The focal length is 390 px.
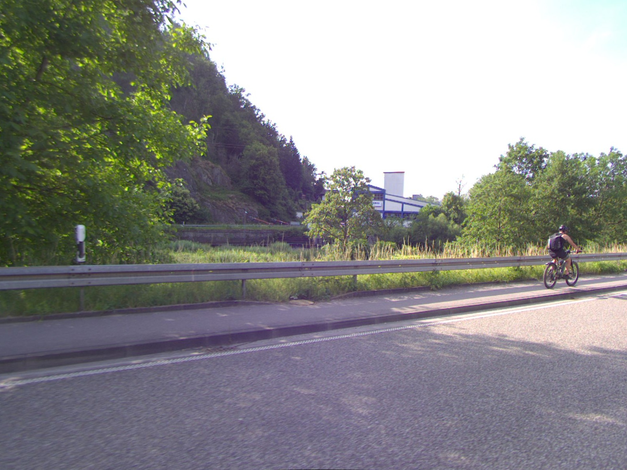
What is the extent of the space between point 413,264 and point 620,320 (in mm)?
4231

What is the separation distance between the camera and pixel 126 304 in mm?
6407

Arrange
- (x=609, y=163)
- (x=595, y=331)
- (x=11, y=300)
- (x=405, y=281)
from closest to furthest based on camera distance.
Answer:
(x=11, y=300), (x=595, y=331), (x=405, y=281), (x=609, y=163)

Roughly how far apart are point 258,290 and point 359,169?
80.7ft

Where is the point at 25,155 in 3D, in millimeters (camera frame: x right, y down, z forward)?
(-5063, -1342, 6953)

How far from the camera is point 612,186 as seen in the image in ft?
127

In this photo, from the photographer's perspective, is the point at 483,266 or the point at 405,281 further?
the point at 483,266

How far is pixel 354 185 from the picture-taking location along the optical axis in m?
30.1

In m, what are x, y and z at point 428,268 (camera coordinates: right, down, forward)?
(2.98, 0.85, 9.93)

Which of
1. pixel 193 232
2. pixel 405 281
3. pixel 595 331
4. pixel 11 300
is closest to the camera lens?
pixel 11 300

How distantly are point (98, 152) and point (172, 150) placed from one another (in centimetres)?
252

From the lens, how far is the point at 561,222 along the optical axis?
35.0 m

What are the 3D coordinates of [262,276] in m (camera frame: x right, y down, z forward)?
(-1.06, 0.83, 8.03)

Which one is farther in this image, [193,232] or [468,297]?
[193,232]

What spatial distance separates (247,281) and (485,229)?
32.0m

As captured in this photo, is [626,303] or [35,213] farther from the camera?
[626,303]

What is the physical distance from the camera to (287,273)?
7.83 metres

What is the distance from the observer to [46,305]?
5.95 meters

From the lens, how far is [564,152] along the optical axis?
44816 millimetres

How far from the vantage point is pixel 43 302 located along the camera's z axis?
19.4 ft

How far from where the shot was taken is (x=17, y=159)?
6109mm

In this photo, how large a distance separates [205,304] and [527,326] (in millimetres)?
5677

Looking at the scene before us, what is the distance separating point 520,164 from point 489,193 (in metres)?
4.41
